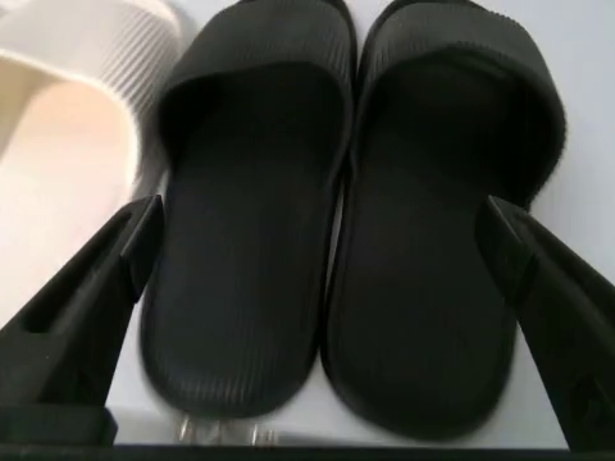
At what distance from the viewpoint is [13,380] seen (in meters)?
0.062

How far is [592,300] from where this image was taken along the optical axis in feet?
0.284

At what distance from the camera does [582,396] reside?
0.267 ft

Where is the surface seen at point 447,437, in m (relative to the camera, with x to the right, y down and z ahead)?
(0.061, 0.090, 0.183)

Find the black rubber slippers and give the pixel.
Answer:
[251,256]

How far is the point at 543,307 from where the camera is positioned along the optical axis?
0.095 meters

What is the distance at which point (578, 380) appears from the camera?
83 millimetres

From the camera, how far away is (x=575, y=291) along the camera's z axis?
0.088 meters

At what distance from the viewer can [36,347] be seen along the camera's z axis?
68mm

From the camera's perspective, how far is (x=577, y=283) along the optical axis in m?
0.090

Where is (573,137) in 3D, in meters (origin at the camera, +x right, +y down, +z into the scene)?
(0.151, -0.053, 0.241)
